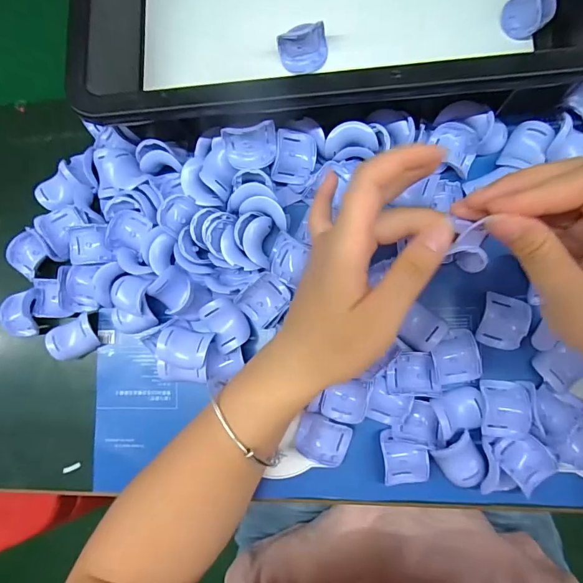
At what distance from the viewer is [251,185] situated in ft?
0.971

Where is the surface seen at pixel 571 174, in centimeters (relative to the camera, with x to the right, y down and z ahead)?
(12.2, -5.1, 17.8)

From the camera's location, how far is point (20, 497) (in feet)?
2.004

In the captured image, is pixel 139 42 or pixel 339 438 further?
pixel 139 42

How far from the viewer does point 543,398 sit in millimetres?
280

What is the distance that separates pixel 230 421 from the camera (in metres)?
0.240

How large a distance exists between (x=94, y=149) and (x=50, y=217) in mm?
64

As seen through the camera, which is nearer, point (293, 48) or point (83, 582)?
point (83, 582)

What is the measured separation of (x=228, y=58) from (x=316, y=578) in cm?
46.7

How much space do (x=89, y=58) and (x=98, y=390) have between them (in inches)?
9.57

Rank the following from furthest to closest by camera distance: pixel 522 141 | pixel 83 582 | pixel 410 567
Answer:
pixel 410 567 > pixel 522 141 > pixel 83 582

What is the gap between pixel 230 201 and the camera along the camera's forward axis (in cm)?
30.3

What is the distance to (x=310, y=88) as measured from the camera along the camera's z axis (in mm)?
256

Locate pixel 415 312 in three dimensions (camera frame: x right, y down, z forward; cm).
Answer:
(9.0, 1.5, 29.5)

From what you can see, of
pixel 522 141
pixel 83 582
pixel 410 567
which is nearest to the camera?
pixel 83 582

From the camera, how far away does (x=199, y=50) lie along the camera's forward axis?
1.212 ft

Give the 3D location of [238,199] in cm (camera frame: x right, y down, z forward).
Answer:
(-3.9, -6.8, 30.1)

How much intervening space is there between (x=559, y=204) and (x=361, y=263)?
0.089m

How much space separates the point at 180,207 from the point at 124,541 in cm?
22.4

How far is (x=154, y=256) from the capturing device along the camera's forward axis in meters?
0.300

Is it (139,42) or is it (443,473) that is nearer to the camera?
(443,473)

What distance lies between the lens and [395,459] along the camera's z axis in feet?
0.943

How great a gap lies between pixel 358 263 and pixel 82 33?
0.244 m
